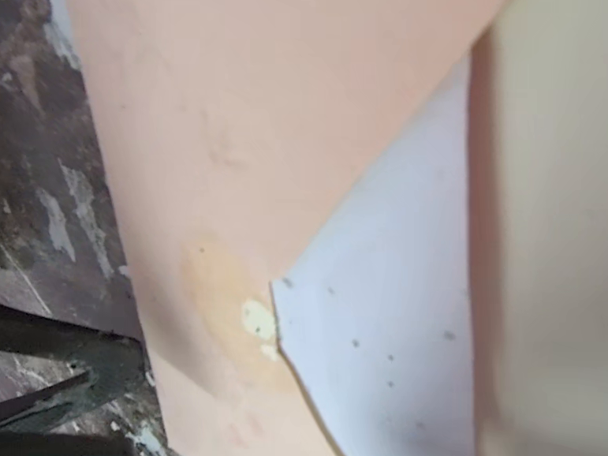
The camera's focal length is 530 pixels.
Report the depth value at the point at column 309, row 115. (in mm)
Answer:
92 mm
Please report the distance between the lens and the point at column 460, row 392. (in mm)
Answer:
91 mm
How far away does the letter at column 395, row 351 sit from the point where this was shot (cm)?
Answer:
9.8 cm
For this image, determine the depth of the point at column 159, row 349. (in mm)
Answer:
168 mm
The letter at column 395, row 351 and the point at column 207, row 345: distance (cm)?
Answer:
6.4 cm
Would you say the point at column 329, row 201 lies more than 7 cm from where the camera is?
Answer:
Yep
